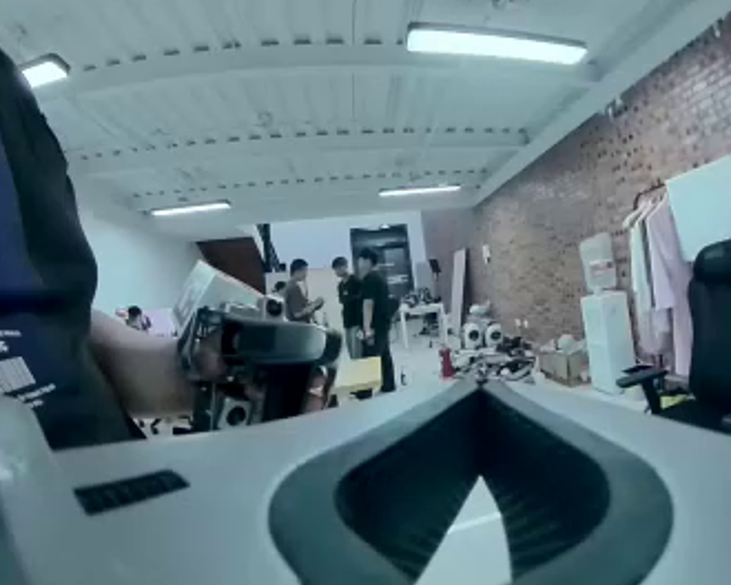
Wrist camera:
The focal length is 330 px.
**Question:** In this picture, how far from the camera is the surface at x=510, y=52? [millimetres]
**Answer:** Depth: 1520 millimetres.

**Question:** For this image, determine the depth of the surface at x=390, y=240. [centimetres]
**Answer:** I'd say 665.2 centimetres.

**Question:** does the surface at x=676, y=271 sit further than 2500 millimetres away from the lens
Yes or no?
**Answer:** No.

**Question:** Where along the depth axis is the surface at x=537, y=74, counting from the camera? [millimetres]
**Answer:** Maybe 2041 millimetres.

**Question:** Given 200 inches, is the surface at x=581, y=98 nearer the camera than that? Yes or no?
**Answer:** Yes.

